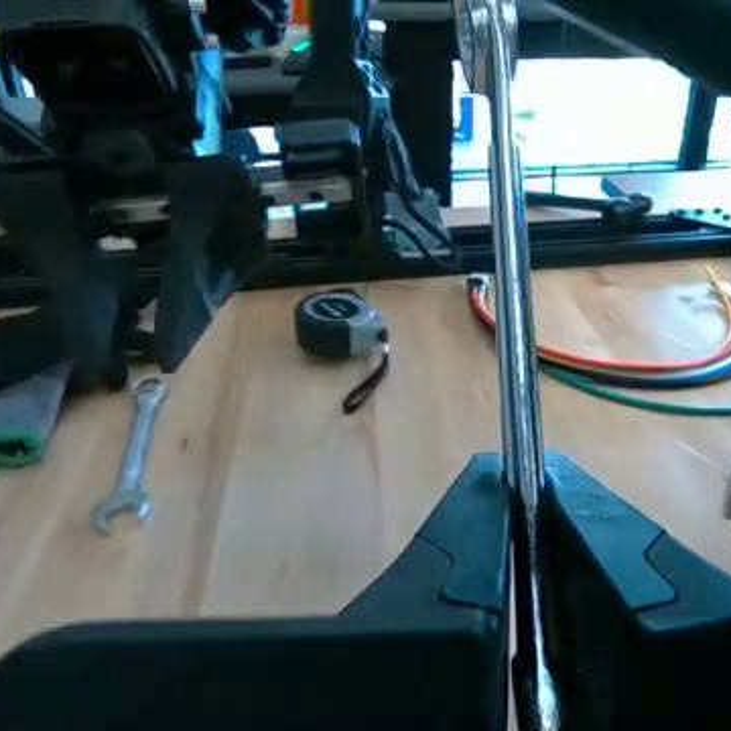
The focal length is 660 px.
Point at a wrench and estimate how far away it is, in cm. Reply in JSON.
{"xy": [124, 500], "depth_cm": 35.9}
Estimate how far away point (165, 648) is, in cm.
3.5
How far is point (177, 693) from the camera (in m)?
0.036
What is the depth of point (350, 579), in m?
0.318
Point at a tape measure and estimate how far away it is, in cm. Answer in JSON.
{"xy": [340, 327], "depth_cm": 47.0}
